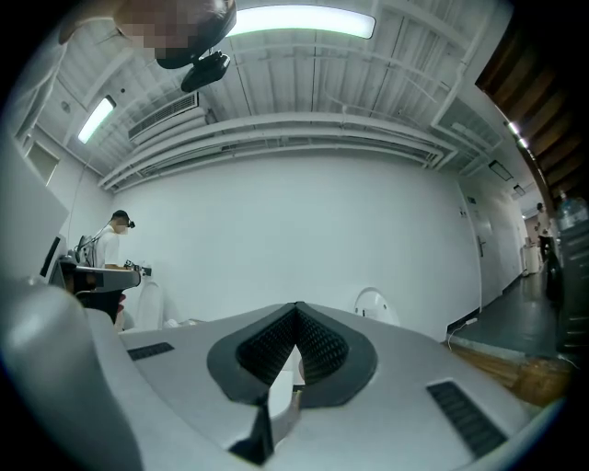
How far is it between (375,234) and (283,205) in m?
0.934

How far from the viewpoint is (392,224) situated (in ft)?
4.059

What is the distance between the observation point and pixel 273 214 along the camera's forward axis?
51.94 inches

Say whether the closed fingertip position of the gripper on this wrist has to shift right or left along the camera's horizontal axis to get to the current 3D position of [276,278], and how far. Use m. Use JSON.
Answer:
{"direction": "left", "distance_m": 0.146}

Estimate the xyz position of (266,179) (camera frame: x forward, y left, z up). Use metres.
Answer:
(1.443, 0.306, 0.601)

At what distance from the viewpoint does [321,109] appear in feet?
4.092

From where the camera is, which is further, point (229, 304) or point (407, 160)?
point (407, 160)

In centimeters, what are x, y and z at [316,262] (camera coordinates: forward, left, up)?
(117.5, -18.6, -24.0)

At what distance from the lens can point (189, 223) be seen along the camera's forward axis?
52.97 inches

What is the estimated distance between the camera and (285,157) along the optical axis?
1526 millimetres

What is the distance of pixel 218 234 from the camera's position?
4.233 feet

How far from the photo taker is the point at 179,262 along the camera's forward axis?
122.3cm

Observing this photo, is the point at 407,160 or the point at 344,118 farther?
the point at 407,160

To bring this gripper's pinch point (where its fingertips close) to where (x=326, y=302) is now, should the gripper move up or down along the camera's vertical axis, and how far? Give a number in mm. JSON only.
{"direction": "down", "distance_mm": 509}

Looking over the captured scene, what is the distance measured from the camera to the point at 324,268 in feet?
3.799

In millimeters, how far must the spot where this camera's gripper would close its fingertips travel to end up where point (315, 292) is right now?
1101

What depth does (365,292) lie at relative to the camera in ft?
3.405

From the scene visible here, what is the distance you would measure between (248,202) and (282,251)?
2.026 feet

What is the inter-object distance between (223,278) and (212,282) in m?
0.129

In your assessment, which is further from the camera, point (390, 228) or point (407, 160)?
point (407, 160)

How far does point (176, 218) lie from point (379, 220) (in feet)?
7.466

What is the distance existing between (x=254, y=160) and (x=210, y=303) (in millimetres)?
1631

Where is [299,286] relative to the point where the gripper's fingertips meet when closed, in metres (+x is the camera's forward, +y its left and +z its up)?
(1.019, -0.049, -0.382)

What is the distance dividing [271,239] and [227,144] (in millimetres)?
1298

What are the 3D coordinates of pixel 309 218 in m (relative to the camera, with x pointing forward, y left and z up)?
(1.290, -0.142, 0.154)
